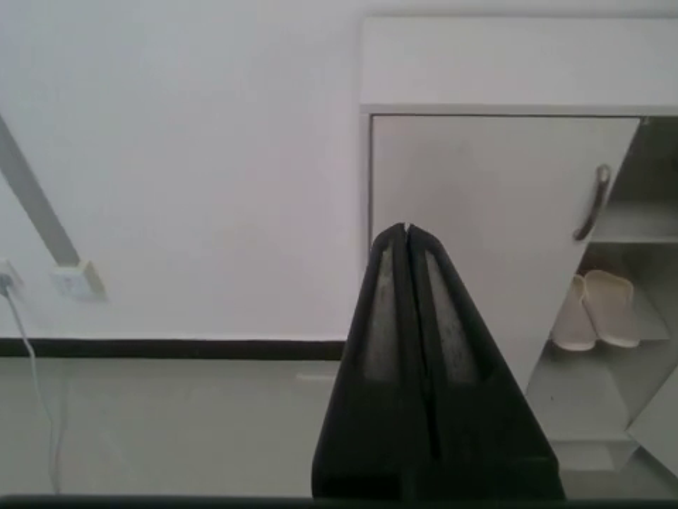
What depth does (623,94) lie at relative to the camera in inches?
15.22

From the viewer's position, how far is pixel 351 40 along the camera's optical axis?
1.989 ft

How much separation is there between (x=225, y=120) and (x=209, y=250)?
0.267 m

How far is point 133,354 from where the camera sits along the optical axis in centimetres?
108.0

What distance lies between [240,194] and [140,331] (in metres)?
0.461

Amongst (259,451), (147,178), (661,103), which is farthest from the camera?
(259,451)

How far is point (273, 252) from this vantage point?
0.862 metres

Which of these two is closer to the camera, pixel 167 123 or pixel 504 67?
pixel 504 67

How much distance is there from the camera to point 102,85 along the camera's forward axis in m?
0.672

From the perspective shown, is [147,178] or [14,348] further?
[14,348]

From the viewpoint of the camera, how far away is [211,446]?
0.950 metres

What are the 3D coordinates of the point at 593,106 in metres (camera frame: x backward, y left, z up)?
(-0.374, -0.214, 0.124)

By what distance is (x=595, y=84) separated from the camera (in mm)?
403

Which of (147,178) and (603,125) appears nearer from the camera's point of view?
(603,125)

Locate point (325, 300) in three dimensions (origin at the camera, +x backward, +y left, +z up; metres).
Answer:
(-0.944, 0.026, -0.093)

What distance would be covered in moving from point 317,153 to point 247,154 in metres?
0.108

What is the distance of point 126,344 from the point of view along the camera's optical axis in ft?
3.476

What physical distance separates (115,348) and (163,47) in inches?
28.02

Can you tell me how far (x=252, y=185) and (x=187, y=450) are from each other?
1.851 feet

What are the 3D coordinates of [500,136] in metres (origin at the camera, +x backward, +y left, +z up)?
(-0.393, -0.140, 0.102)

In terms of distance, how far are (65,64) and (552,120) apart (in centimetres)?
63.5

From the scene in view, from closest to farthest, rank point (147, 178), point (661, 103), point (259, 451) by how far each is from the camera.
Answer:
point (661, 103), point (147, 178), point (259, 451)

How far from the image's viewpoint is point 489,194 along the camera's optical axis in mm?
433
